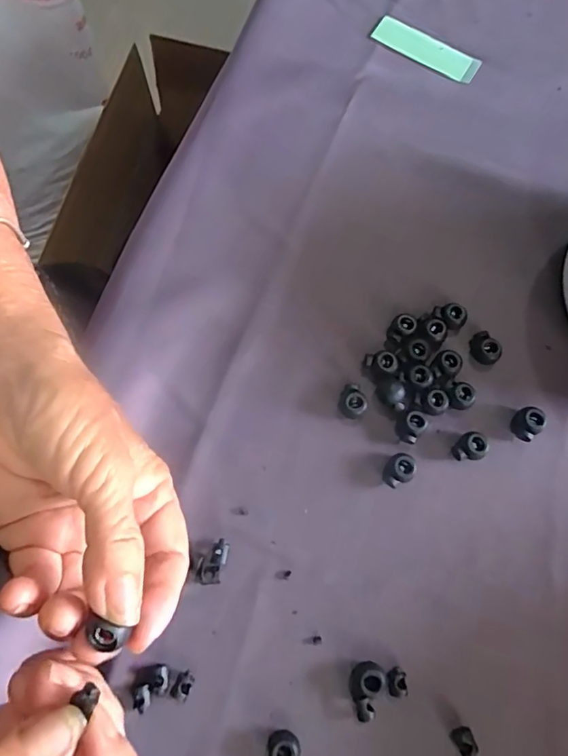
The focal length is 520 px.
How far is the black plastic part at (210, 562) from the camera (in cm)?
26.7
